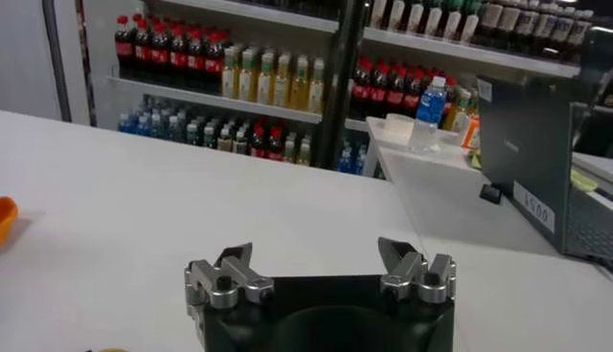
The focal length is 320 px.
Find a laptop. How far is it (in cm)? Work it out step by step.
Position in the image: (527, 110)
Edges: (507, 82), (574, 255)
Apparent span = sqrt((574 - 507)^2 + (255 - 82)^2) = 186 px
Real span ≈ 31.9 cm
Distance from the camera = focal length * real span / apparent span = 320 * 31.9 / 186 = 54.9 cm
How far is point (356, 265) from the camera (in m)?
0.406
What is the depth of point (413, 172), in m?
0.743
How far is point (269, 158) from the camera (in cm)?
138.6
